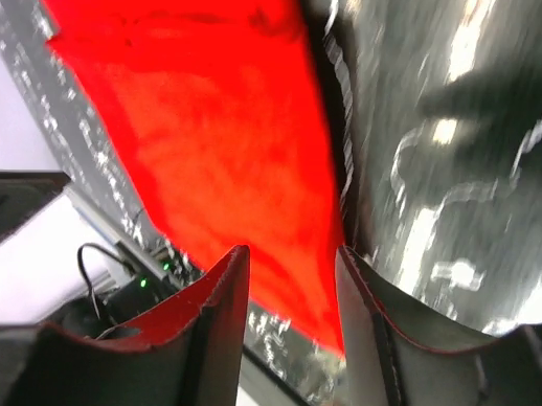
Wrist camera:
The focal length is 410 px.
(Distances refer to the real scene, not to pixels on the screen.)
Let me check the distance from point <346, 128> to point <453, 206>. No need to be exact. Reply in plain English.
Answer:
Just about 55 millimetres.
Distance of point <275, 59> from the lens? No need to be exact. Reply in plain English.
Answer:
162 millimetres or so.
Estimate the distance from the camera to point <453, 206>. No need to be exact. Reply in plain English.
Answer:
Roughly 155 millimetres.
